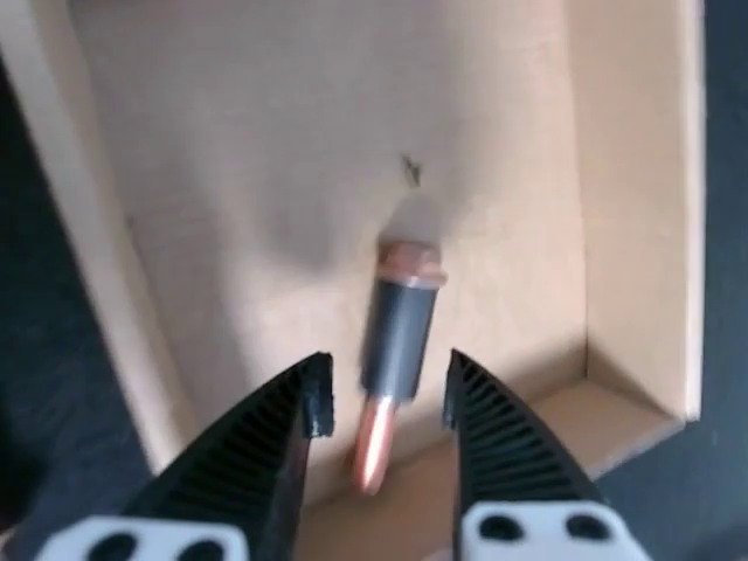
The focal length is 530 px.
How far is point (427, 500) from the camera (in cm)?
17.9
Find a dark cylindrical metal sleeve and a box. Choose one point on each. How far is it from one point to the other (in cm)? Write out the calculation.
Dark cylindrical metal sleeve: at (401, 309), depth ≈ 16.6 cm
Box: at (222, 140), depth ≈ 13.5 cm
Difference in the image plane ≈ 6.5 cm
Depth difference = 16.6 - 13.5 = 3.1 cm
Distance = sqrt(difference in the image plane^2 + depth difference^2) = sqrt(6.5^2 + 3.1^2) = 7.2 cm
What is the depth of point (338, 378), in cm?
17.3
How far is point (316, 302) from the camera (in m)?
0.159
